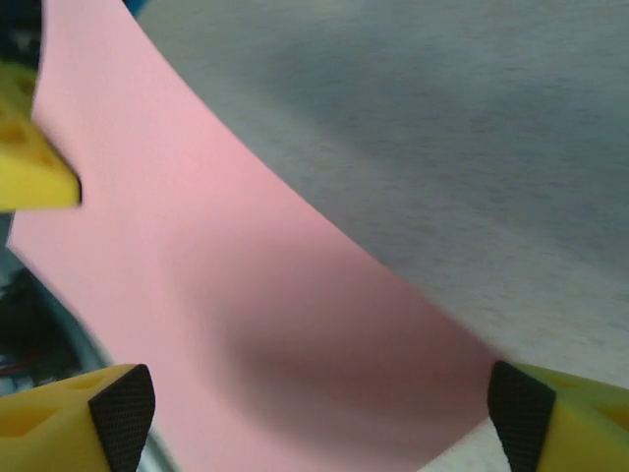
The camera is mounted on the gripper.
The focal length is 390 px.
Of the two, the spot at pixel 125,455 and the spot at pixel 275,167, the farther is the spot at pixel 275,167.
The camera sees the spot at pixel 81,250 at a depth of 17.7 cm.
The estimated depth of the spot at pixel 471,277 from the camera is 27.9 cm.
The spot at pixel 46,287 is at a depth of 48.8 cm.
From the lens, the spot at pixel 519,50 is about 31.1 cm away.
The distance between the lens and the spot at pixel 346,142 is 36.0 cm.
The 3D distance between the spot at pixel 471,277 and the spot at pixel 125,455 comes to 25.0 cm.
